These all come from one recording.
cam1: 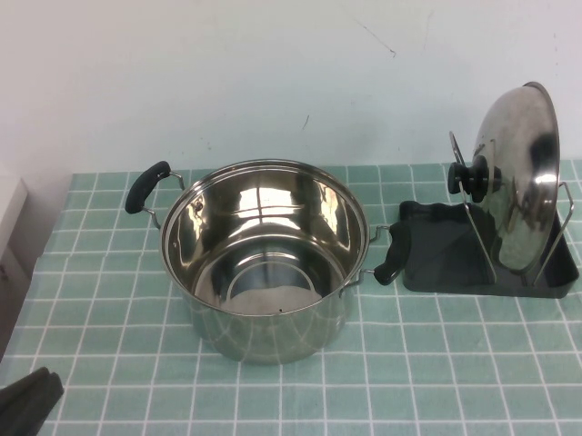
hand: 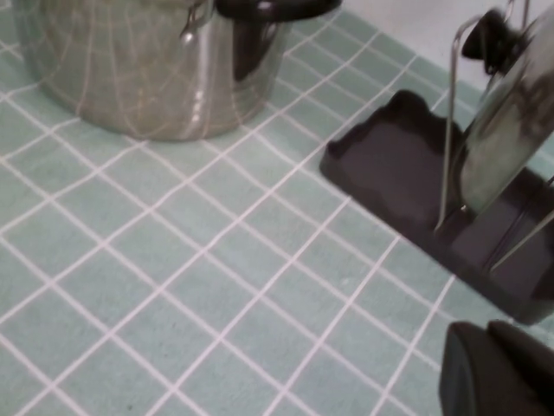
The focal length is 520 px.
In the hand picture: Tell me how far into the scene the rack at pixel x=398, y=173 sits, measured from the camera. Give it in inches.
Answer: 17.0 inches
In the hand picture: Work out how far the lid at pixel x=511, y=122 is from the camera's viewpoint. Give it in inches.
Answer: 10.8 inches
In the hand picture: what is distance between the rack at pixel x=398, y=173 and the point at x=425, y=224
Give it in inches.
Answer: 2.9 inches
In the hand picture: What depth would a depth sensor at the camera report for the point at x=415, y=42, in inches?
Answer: 21.6 inches
